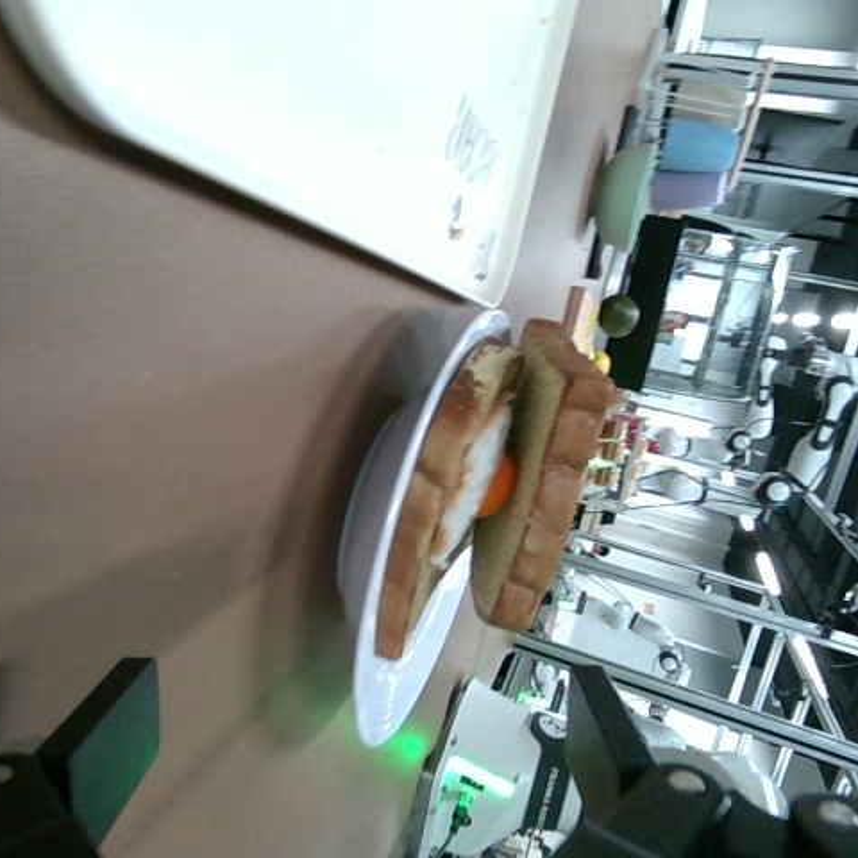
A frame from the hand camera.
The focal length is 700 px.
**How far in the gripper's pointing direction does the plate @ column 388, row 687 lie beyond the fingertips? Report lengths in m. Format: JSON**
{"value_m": 0.158}

